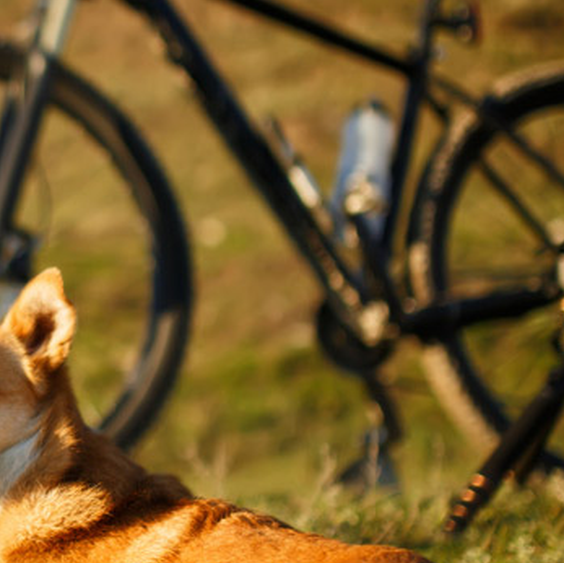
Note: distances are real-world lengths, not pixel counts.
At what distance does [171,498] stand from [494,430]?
2134 mm

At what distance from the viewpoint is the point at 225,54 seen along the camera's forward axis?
21.0 meters

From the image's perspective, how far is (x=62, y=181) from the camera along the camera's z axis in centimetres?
1500

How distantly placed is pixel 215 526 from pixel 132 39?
67.9ft

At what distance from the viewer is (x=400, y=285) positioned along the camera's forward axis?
438 centimetres

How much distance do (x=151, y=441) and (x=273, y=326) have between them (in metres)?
2.31

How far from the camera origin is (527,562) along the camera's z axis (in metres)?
3.20

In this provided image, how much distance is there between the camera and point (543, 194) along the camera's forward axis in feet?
16.5

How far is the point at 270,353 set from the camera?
41.6 feet

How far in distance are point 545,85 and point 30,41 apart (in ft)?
7.10

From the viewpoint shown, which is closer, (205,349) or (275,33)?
(205,349)

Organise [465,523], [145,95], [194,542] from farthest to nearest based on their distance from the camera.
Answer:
[145,95] → [465,523] → [194,542]

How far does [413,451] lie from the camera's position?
418 inches

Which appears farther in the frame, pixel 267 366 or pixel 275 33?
pixel 275 33

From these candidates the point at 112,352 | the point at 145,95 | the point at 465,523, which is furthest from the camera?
the point at 145,95

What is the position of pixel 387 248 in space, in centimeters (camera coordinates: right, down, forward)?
(42, -13, 425)

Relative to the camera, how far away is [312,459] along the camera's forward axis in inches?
349

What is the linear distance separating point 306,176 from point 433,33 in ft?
3.29

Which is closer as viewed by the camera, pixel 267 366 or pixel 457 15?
pixel 457 15

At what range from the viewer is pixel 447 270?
4.46m

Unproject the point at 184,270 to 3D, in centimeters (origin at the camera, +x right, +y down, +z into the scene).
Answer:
(-40, -4, 420)

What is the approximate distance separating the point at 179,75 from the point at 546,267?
5.54 feet

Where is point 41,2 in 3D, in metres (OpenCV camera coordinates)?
(-0.95, -1.10, 4.08)
